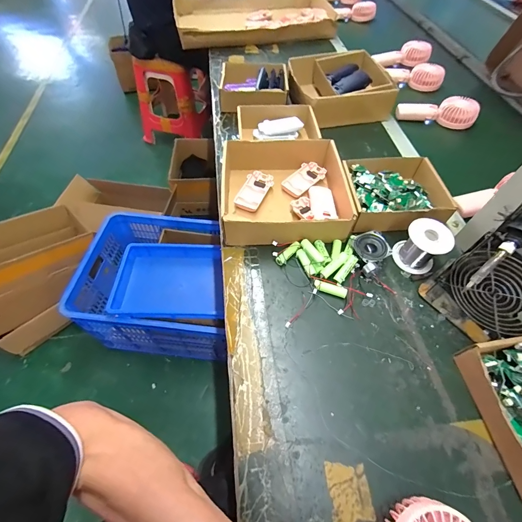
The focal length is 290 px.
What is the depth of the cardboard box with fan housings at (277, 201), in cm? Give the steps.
Endpoints: (220, 194), (352, 194)
Real span ≈ 24.0 cm
Span in pixels = 352 - 220 = 132 px
Distance from the camera = focal length * real span / span in pixels = 290 * 24.0 / 132 = 52.7 cm
